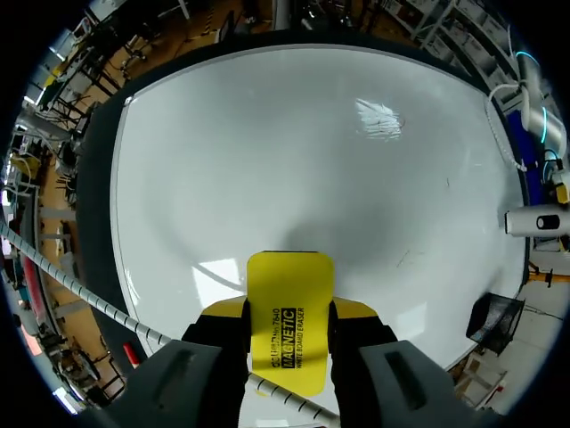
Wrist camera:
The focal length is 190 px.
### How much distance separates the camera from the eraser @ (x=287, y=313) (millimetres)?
Close to 90 mm.

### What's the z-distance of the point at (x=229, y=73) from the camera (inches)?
Around 7 in.

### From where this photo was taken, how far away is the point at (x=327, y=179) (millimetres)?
I'd say 177 mm.

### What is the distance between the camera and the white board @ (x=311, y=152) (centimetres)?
That's 18 cm.

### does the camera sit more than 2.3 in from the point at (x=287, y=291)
Yes.

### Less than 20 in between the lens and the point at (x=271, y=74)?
Yes.

